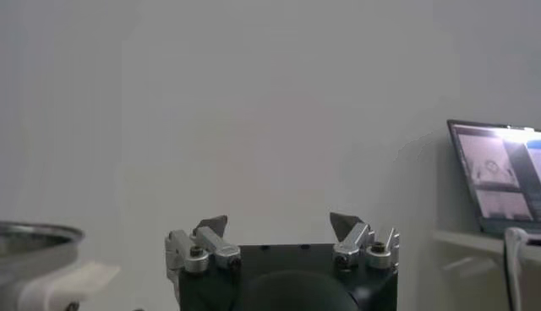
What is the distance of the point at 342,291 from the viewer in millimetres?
125

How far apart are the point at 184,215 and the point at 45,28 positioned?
483mm

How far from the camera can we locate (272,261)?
0.506 ft

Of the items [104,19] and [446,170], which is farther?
[446,170]

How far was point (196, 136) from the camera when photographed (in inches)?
23.60

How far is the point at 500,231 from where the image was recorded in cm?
54.3

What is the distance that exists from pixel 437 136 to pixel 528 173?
202 millimetres

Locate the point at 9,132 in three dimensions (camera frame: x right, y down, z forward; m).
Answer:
(-0.521, -0.056, 0.547)

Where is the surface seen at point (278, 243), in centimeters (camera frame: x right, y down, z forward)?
(1.3, 17.9, 60.1)

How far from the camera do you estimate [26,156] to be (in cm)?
54.7

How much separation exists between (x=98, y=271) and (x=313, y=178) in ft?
1.494

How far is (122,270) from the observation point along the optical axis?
1.790ft

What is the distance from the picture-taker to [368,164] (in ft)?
2.160

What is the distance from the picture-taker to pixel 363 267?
149 mm

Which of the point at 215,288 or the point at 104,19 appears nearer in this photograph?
the point at 215,288

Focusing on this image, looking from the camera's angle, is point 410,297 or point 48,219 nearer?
point 48,219

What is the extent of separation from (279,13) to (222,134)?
0.321 metres
